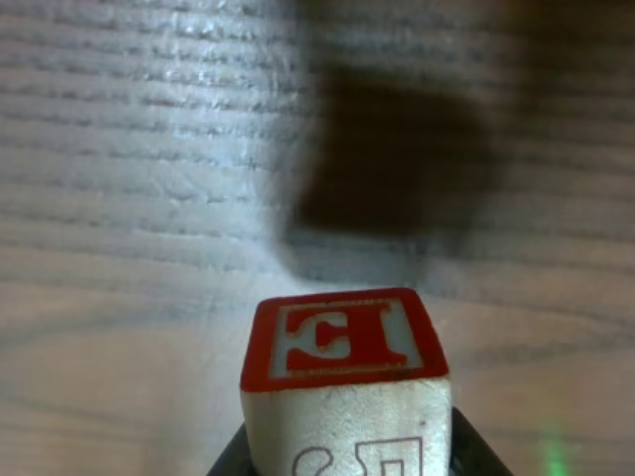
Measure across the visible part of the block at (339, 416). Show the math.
Real span ~ 3.0 cm
Opposite edges: (247, 424), (451, 407)
Span in the image = sqrt((451 - 247)**2 + (424 - 407)**2) = 205 px
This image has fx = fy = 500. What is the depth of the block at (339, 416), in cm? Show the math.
Depth = focal length * real span / span in the image = 500 * 3.0 / 205 = 7.3 cm
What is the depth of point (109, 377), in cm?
14.2
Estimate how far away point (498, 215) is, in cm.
9.3
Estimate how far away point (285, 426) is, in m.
0.071
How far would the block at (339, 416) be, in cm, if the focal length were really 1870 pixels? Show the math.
Depth = focal length * real span / span in the image = 1870 * 3.0 / 205 = 27.4 cm
